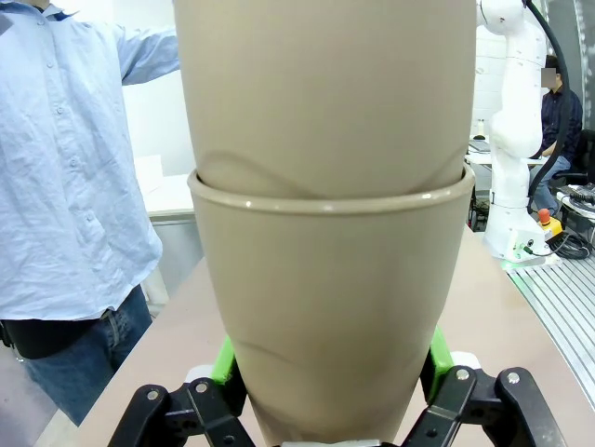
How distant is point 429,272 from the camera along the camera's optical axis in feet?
0.244

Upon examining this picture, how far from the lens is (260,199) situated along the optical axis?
0.213ft

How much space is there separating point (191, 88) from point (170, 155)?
2.381m

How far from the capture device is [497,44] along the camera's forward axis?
8.679 feet

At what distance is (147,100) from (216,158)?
223.0cm

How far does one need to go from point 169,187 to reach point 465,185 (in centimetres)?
154.8

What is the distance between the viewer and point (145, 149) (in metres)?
1.916

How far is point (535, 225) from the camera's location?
0.818 meters

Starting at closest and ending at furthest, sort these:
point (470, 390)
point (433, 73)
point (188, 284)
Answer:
point (433, 73), point (470, 390), point (188, 284)

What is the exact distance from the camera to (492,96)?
2879 millimetres

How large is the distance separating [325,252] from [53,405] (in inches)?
80.97

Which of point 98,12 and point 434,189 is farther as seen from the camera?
point 98,12

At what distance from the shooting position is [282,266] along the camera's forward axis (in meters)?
0.070

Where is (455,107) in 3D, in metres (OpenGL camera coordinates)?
(0.032, 0.025, -0.061)

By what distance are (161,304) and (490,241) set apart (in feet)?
7.401

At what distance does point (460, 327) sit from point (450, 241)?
0.416 meters

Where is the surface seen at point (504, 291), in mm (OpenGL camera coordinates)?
(336, -101, -474)

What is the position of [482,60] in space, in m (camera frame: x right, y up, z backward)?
(1.885, 1.726, -2.781)

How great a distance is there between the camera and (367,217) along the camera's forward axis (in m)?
0.062

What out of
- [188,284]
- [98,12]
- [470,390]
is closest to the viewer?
[470,390]

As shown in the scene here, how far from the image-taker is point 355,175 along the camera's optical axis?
61 mm

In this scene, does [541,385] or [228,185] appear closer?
[228,185]

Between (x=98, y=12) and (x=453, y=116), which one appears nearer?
(x=453, y=116)
